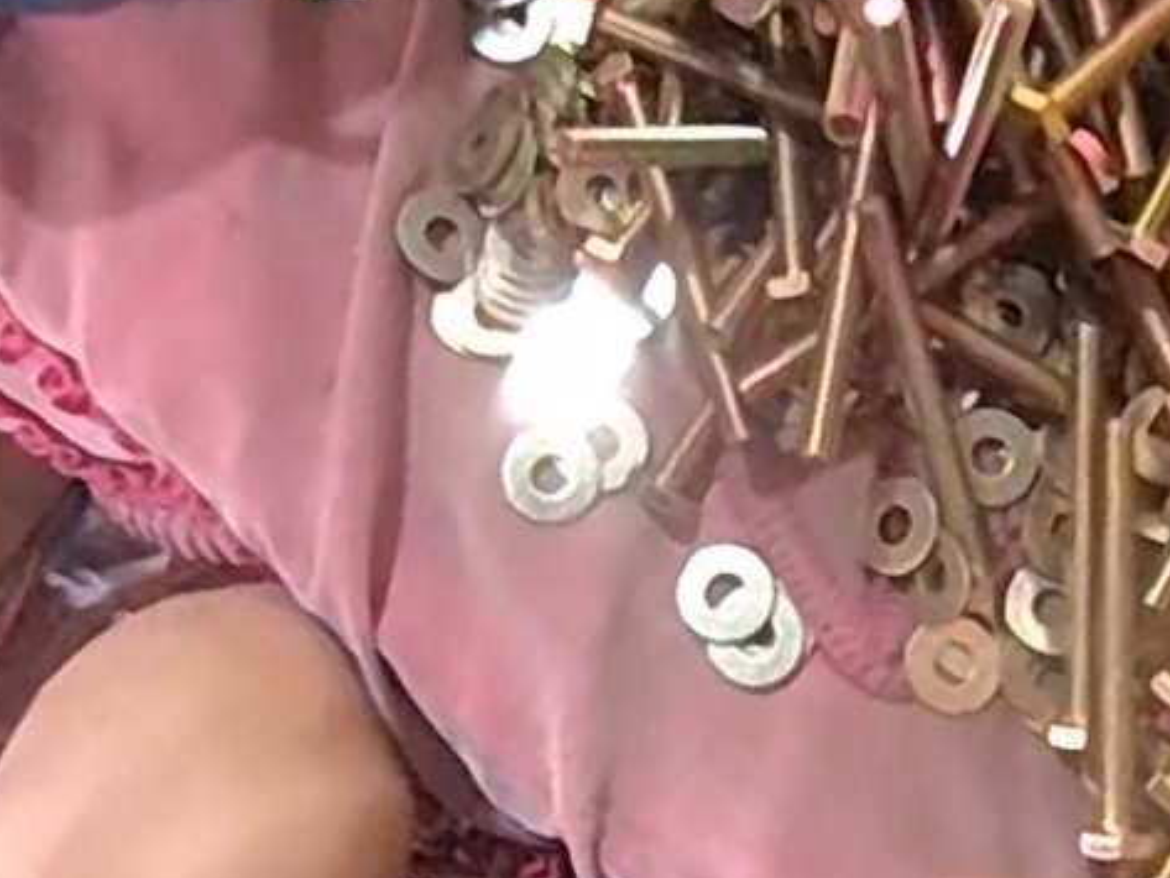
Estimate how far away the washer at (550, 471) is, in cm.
43.4
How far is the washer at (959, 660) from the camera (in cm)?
42.6
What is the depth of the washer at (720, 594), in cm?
42.7
